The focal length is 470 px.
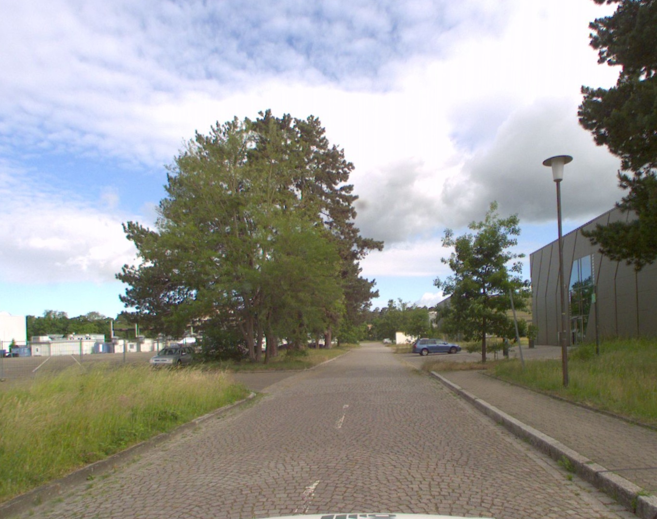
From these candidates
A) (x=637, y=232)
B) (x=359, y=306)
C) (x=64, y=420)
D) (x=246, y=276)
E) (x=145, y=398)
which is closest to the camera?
(x=64, y=420)

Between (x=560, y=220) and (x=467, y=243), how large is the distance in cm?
1158

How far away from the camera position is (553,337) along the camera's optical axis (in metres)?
43.9

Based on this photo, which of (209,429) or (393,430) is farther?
(209,429)

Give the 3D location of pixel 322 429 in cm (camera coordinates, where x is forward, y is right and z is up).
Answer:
(769, -9, -287)

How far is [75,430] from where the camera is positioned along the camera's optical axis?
699 cm

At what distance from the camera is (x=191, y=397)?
10.7 m

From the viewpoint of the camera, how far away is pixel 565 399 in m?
9.19

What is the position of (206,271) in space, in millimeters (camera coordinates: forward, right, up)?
(28094, -7083, -789)

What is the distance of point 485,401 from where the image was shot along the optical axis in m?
10.0

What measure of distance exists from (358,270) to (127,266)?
3873cm

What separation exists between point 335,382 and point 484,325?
29.5ft

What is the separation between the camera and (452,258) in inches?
961

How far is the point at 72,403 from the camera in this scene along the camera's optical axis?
762cm

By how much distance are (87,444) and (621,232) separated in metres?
14.2

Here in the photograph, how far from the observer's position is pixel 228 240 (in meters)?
27.0

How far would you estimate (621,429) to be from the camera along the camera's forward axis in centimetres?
634

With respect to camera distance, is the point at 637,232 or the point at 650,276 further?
the point at 650,276

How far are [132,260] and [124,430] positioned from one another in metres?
23.4

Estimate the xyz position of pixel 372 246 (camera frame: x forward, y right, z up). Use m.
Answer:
(38.29, 3.61, 0.96)

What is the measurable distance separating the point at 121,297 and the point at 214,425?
28167 mm

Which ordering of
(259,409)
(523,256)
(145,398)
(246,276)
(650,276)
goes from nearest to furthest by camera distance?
(145,398)
(259,409)
(523,256)
(246,276)
(650,276)

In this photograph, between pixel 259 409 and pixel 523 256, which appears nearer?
pixel 259 409
